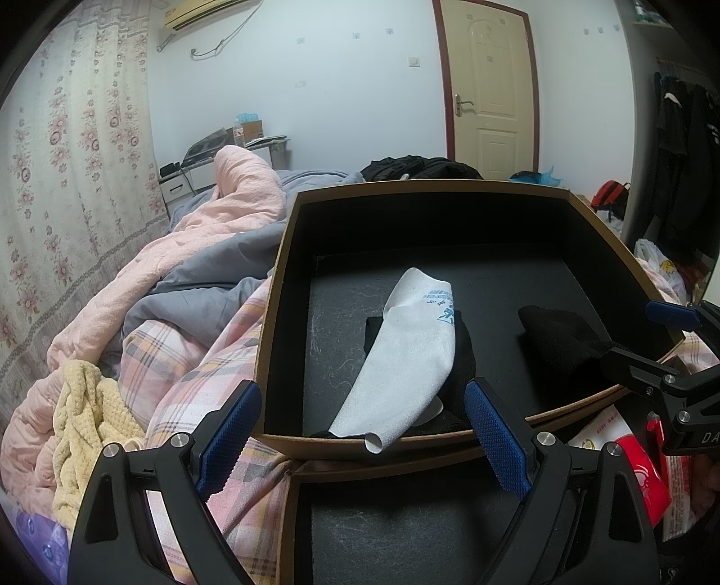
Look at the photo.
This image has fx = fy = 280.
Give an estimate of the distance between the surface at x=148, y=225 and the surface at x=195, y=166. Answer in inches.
Straight line: 19.6 in.
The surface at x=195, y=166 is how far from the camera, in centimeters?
The surface at x=195, y=166 sits about 141.3 cm away.
